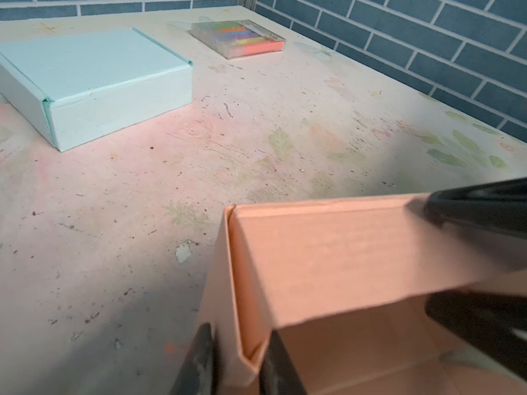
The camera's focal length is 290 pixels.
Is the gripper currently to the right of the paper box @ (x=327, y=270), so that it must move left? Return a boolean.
False
